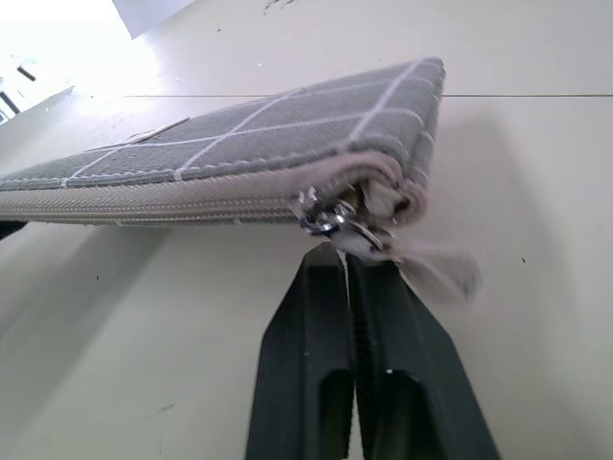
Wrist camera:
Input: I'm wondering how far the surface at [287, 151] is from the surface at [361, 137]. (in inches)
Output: ~0.7 inches
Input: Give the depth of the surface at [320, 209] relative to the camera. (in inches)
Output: 3.0 inches, roughly.
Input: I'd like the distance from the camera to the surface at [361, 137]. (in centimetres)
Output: Its depth is about 8.1 centimetres.
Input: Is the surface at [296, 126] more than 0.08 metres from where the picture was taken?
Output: yes
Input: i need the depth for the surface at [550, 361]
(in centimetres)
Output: Approximately 10.2 centimetres.
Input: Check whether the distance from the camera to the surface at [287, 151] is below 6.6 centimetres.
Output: no
